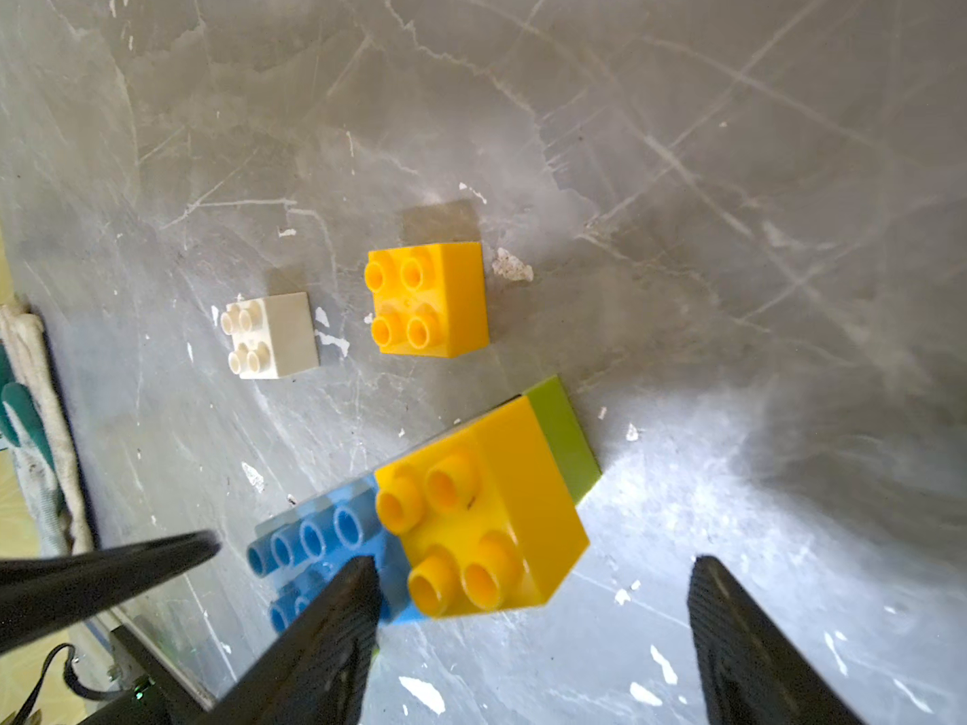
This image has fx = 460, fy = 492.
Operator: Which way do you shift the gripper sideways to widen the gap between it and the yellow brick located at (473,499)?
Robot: Right.
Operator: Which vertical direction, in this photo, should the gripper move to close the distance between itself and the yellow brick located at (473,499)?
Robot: Up.
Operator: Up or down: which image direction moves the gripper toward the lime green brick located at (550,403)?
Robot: Up.
